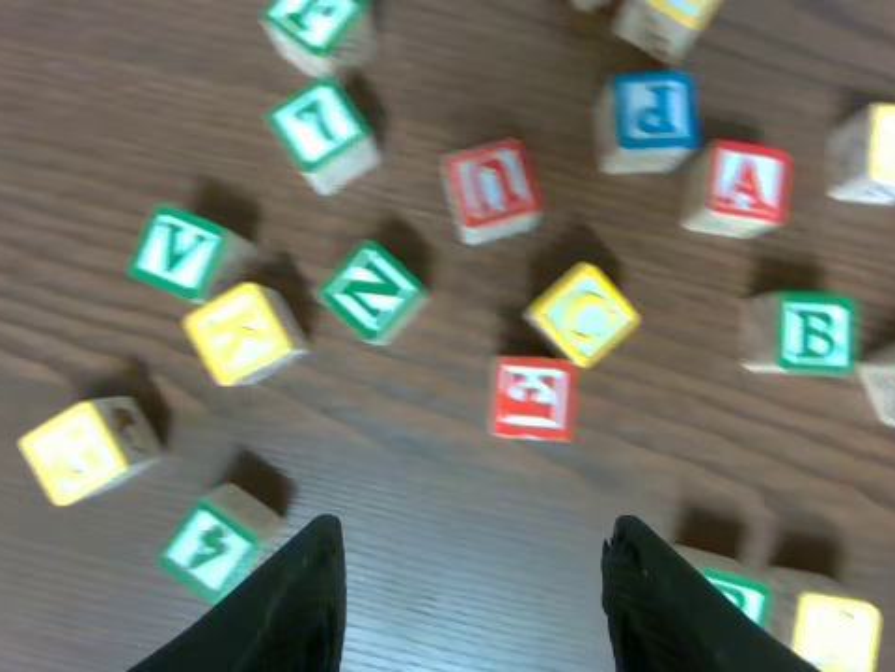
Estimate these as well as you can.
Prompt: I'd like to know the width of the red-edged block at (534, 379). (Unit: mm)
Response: 31 mm

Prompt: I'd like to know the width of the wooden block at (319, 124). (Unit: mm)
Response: 30 mm

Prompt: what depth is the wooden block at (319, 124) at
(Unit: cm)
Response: 23.1 cm

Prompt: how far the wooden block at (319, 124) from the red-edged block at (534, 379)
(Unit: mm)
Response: 127 mm

